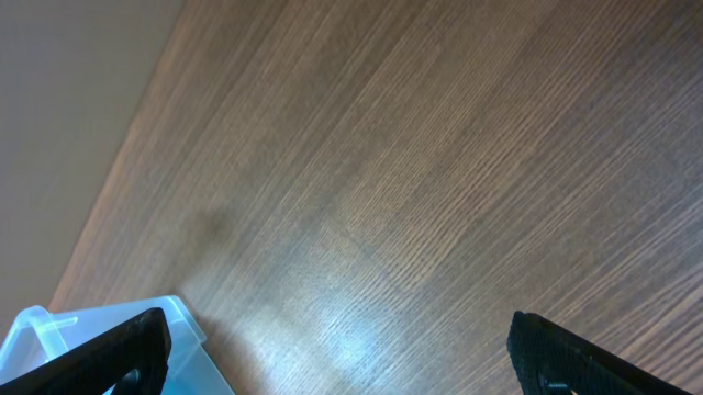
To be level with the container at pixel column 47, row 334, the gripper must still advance 13.7 centimeters.
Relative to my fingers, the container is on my left.
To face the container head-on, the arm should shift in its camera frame down.
